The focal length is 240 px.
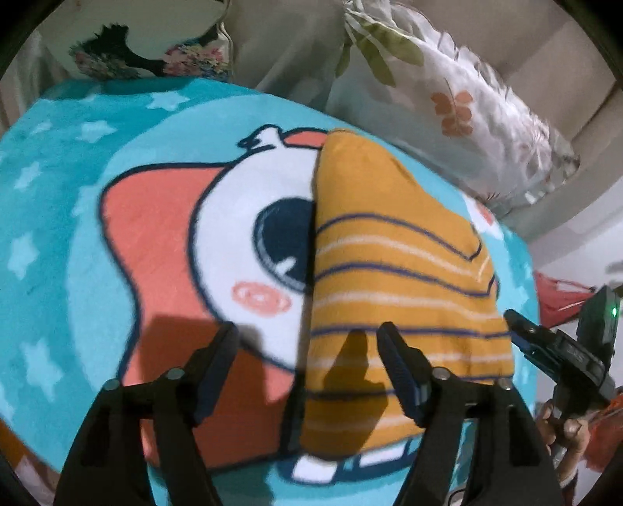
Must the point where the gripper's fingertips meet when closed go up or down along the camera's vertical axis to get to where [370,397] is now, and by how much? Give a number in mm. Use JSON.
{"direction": "down", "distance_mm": 43}

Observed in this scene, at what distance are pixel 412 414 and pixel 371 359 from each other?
2.39 inches

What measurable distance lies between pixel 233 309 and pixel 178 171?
142mm

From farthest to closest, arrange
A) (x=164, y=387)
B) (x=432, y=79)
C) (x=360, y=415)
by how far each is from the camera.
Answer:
(x=432, y=79) > (x=360, y=415) > (x=164, y=387)

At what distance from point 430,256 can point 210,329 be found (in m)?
0.18

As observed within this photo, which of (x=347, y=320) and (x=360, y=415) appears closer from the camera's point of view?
(x=360, y=415)

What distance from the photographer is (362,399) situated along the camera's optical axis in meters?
0.12

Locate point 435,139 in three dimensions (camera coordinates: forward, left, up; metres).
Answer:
(0.290, -0.190, 0.181)

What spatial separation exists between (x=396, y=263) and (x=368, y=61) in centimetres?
25.7

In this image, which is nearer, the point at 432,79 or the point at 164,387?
the point at 164,387

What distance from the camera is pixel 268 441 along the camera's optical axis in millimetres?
142

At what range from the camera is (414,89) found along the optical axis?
22.8cm

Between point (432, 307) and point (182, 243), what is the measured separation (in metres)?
0.20

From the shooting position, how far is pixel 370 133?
1.067ft

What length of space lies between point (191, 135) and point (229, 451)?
0.30 meters

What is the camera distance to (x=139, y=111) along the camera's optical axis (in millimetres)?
199

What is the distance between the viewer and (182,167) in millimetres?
197

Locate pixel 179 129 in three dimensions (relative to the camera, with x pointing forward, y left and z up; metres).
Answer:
(0.211, 0.146, 0.148)

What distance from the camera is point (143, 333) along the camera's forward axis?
13.9 centimetres

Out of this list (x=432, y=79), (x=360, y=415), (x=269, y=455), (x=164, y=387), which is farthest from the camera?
(x=432, y=79)

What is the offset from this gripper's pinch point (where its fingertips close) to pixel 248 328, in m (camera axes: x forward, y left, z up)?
(0.039, 0.045, -0.016)

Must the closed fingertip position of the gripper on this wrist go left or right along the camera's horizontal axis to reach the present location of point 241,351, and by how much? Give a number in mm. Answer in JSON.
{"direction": "left", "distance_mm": 49}

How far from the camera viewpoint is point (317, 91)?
1.014ft

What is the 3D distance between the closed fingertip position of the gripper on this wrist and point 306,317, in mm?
60

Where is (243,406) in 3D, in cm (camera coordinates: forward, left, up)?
(14.7, 4.8, -10.6)

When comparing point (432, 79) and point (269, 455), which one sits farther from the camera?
point (432, 79)

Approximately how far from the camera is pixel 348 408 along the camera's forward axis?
11.4 cm
